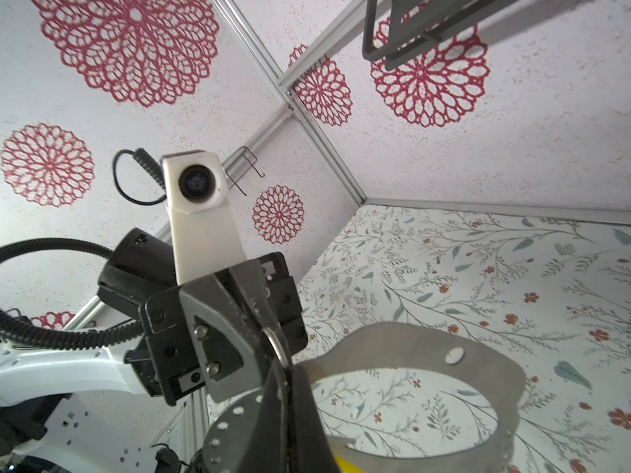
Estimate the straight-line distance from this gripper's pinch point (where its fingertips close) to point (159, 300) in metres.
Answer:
0.10

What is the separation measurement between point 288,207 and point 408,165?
35.7 centimetres

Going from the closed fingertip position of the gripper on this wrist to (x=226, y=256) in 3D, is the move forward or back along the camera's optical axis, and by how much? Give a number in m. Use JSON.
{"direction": "forward", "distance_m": 0.089}

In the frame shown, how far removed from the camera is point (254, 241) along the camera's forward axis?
0.79 metres

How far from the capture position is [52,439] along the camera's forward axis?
1.028 ft

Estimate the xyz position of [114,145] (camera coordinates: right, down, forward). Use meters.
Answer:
(-0.483, -0.205, 0.584)

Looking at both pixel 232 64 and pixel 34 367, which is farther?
pixel 232 64

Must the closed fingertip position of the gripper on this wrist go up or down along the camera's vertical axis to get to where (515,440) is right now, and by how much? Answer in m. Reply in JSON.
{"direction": "down", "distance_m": 0.161}

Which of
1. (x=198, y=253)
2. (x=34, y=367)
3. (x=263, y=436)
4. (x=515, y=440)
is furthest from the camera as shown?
(x=515, y=440)

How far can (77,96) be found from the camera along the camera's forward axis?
0.54 meters

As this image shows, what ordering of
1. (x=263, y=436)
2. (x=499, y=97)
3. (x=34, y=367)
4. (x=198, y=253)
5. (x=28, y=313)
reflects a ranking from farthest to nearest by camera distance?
(x=28, y=313)
(x=499, y=97)
(x=34, y=367)
(x=198, y=253)
(x=263, y=436)

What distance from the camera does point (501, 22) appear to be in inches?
14.17

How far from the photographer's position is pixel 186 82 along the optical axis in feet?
2.10

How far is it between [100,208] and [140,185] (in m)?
0.10

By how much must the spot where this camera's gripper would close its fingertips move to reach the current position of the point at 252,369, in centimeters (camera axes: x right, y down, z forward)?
(-1.5, 0.1, 1.1)

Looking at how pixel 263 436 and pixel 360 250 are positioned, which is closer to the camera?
pixel 263 436

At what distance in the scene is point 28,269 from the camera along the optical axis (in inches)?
21.24

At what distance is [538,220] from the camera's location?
47.6 cm

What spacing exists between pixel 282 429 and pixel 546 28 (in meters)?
0.48

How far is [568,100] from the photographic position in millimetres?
379

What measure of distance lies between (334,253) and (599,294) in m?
0.52

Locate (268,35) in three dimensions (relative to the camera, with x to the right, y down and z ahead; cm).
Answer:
(-12.0, -47.3, 64.4)

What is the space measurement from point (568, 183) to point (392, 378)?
1.317ft

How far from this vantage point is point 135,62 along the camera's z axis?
0.58 m

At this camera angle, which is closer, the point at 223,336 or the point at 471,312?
the point at 223,336

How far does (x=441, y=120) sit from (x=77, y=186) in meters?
0.80

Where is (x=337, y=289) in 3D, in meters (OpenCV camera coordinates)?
(0.051, 0.122, 0.670)
